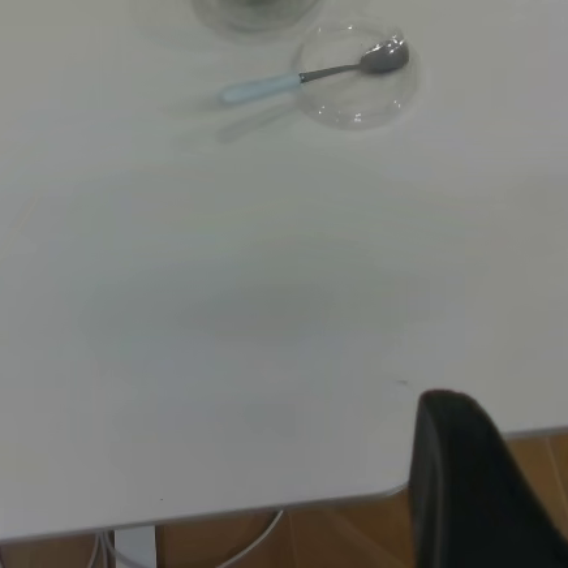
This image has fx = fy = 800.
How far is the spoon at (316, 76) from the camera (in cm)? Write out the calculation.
Physical size ≈ 12.9 cm
Edge pixels: (231, 103), (408, 49)
Apparent size = √((408 - 231)² + (103 - 49)²) = 185 px
Depth = focal length × physical size / apparent size = 800 × 12.9 / 185 = 55.8 cm
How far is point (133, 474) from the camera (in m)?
0.454
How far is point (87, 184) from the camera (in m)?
0.542
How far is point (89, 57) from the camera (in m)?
0.588
